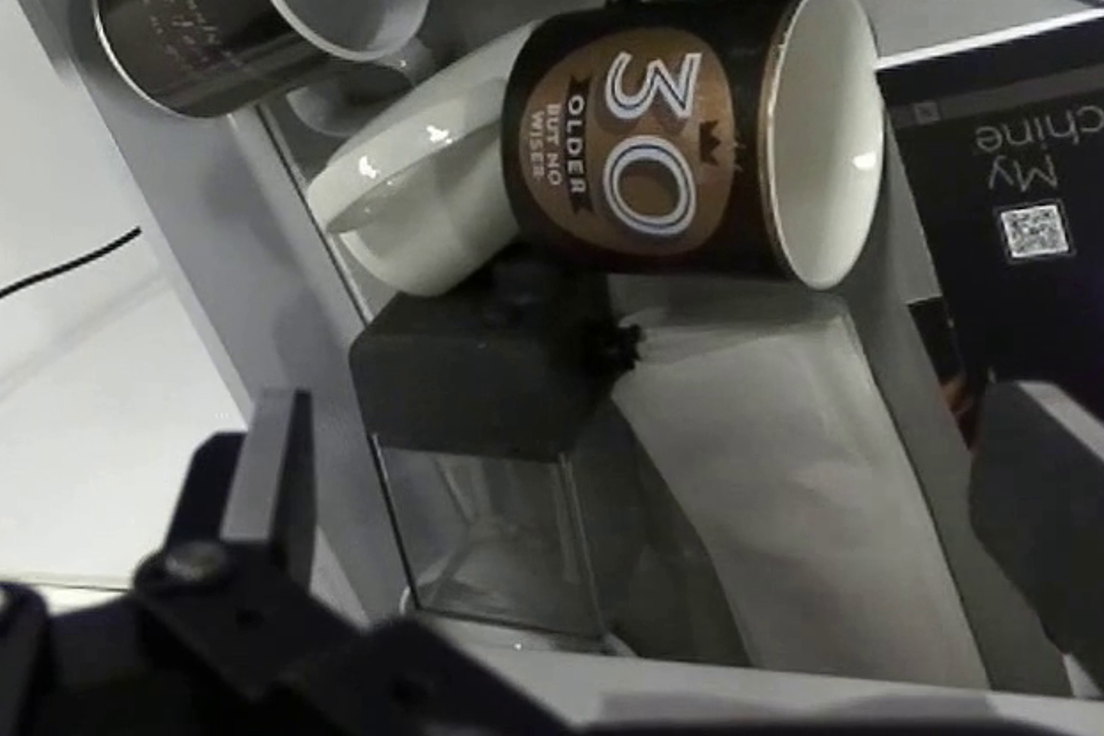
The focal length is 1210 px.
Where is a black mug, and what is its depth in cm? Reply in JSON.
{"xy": [690, 126], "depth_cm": 33.8}
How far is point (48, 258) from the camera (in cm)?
118.1
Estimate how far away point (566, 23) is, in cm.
38.3
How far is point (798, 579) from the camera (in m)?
0.480
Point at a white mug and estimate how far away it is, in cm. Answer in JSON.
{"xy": [406, 192], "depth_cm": 43.6}
